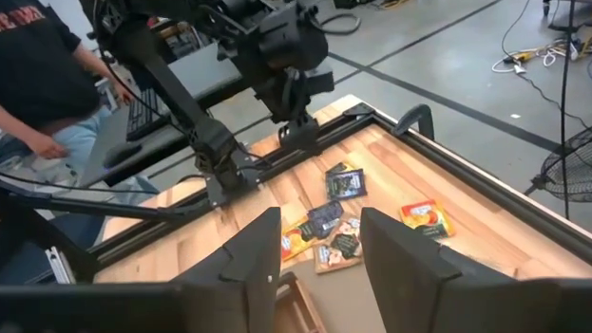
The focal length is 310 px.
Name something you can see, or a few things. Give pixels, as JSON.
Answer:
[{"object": "person", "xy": [35, 67]}]

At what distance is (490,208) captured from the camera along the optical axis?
0.47 metres

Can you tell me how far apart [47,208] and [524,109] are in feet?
7.37

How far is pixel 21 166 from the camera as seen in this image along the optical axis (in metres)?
3.09

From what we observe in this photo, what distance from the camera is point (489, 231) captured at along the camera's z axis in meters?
0.44

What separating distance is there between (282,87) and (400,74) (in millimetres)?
2497

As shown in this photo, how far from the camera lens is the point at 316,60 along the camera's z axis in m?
0.38

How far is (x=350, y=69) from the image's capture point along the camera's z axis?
306.2cm

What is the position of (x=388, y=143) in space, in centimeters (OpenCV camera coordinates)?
(19.8, -4.9, 66.3)

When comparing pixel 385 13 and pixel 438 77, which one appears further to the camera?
pixel 385 13

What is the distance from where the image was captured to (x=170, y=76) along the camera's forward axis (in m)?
0.56

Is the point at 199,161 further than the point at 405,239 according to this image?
Yes

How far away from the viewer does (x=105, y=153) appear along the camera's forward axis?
3.229ft

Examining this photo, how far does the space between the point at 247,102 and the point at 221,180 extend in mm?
2685

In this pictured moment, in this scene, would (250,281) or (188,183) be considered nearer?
(250,281)

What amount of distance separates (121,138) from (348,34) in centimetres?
349.0

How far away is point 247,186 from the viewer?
2.270 feet

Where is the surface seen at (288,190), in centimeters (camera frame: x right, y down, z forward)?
(-1.6, 5.1, 65.9)
